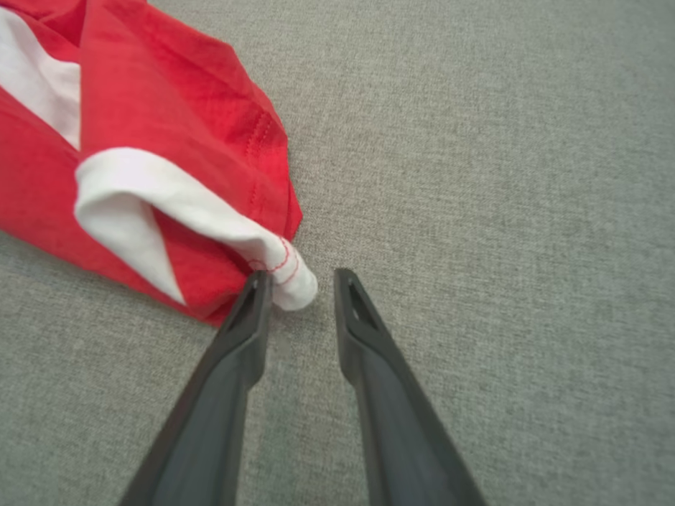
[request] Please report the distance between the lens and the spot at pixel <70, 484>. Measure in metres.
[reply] 0.101
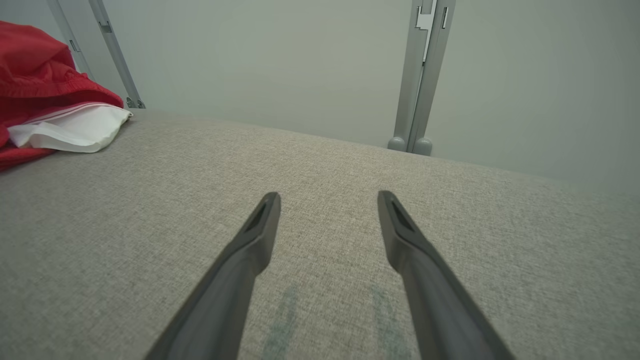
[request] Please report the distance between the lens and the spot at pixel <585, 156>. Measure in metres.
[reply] 0.436
